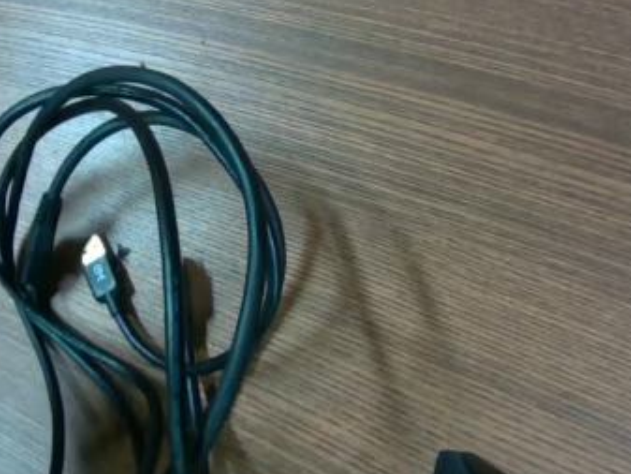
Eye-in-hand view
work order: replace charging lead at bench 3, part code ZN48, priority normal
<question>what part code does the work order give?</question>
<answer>ZN48</answer>
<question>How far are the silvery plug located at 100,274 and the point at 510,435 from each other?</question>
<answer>approximately 18.0 cm</answer>
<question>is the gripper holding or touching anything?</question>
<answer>nothing can be seen held or touched by the gripper in this view.</answer>
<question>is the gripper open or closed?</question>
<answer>you can't tell, since only a small dark bit that may be part of it shows at the bottom edge.</answer>
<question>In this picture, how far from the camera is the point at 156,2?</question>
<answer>approximately 28.6 cm</answer>
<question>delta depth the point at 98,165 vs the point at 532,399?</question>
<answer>approximately 4.0 cm</answer>
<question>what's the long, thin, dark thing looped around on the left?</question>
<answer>it's a coiled black cable.</answer>
